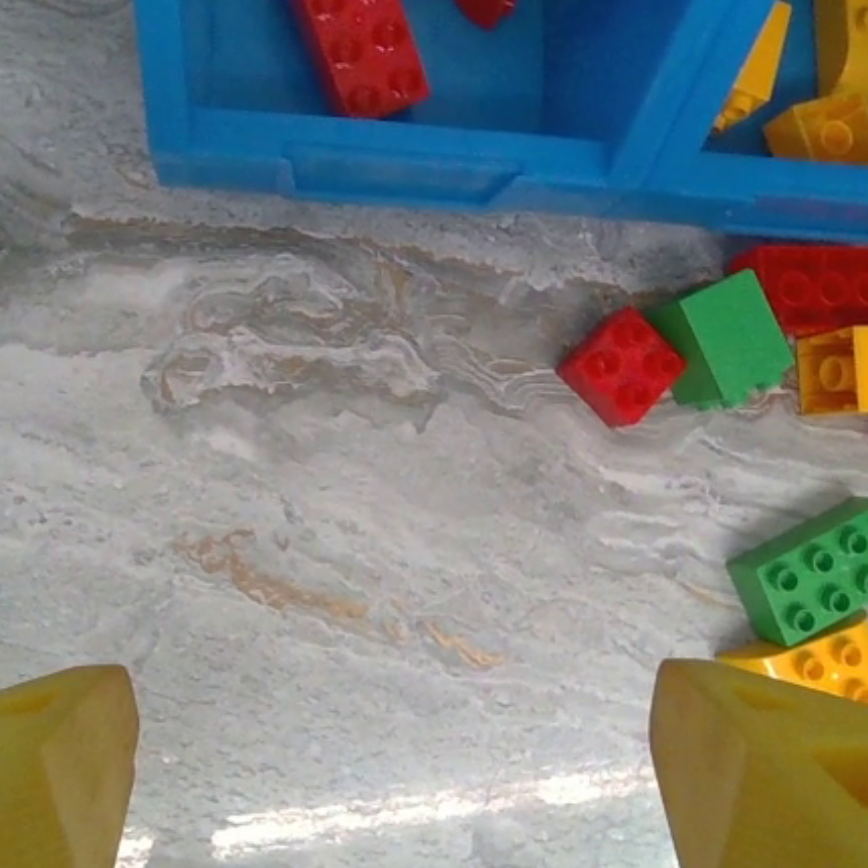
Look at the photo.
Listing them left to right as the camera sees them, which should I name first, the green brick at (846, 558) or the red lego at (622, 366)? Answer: the red lego
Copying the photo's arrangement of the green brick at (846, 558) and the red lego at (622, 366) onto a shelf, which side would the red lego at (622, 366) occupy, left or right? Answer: left
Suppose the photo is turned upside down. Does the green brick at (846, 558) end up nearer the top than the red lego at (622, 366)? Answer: yes
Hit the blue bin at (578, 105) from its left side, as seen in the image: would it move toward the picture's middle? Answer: no
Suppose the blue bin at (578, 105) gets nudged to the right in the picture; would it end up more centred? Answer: no
